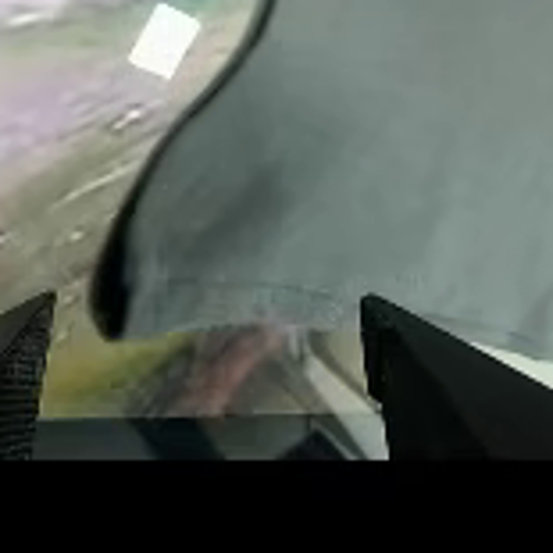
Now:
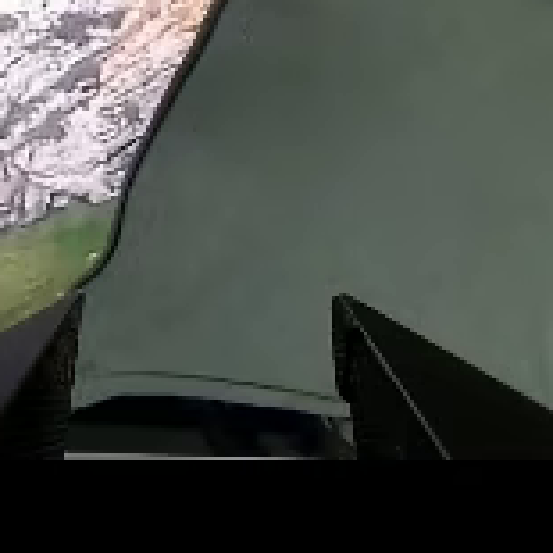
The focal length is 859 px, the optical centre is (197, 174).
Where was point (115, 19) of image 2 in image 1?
moved
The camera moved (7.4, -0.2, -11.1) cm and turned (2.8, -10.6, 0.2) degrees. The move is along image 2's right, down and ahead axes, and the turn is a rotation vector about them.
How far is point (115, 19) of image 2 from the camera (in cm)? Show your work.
In image 1: it moved, so can't triangulate
Estimated depth ≈ 27.0 cm
